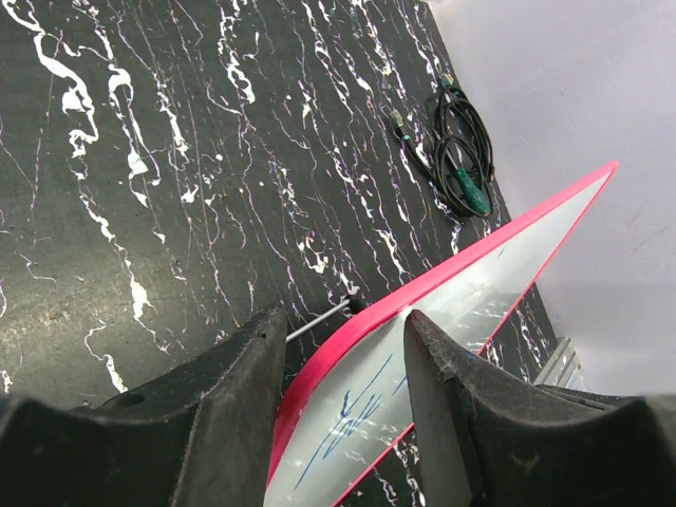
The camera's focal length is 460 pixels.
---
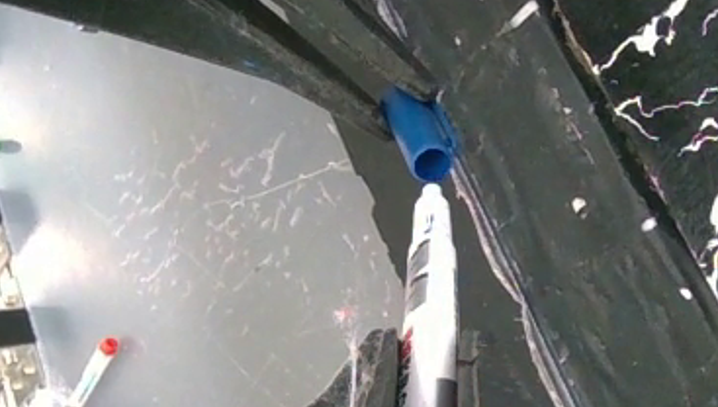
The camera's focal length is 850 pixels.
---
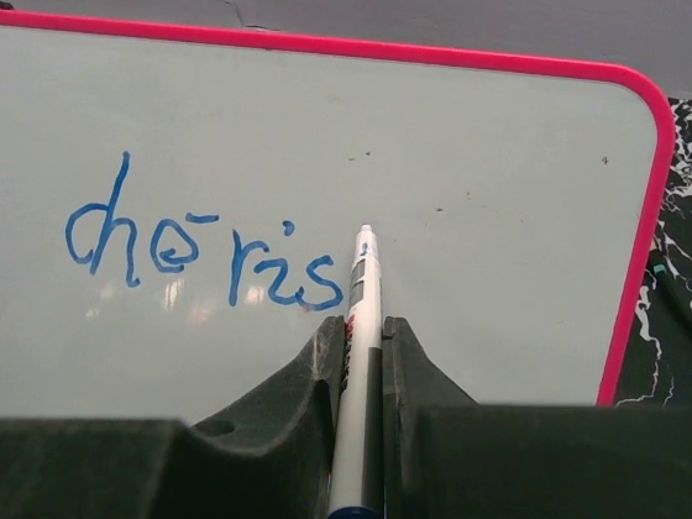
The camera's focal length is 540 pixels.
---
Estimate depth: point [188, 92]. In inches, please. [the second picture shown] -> ~19.8 in.
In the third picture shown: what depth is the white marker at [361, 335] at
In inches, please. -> ~5.3 in.
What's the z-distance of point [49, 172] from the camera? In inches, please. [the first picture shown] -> ~12.7 in.
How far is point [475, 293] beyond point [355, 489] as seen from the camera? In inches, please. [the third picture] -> ~4.4 in.
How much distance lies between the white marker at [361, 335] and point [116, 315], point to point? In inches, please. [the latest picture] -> ~6.0 in.
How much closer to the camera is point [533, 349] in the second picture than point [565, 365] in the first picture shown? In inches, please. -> 21.5 in.
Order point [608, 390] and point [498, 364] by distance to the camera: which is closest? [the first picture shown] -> Point [498, 364].
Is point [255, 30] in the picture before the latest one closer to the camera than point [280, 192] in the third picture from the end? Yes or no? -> Yes.
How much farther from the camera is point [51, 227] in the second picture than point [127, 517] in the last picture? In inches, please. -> 24.4 in.
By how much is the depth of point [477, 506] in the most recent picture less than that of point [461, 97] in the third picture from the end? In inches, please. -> 31.7 in.
